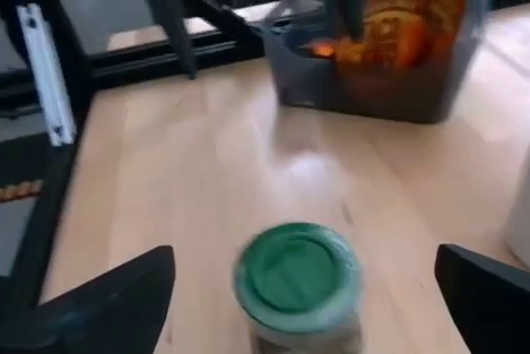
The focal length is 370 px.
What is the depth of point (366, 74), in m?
0.334
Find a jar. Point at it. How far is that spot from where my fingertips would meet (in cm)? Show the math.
Where the fingertips would meet: at (304, 264), depth ≈ 10.9 cm
Jar: at (296, 269), depth ≈ 12.9 cm
Forward = object depth - fingertip depth = 12.9 - 10.9 = 2.0 cm
Right of the fingertips ≈ -0.1 cm
Down from the fingertips ≈ 0.5 cm
Straight-line distance = sqrt(forward^2 + right^2 + down^2) = sqrt(2.0^2 + (-0.1)^2 + 0.5^2) = 2.1 cm
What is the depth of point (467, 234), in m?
0.260
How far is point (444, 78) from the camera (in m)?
0.309
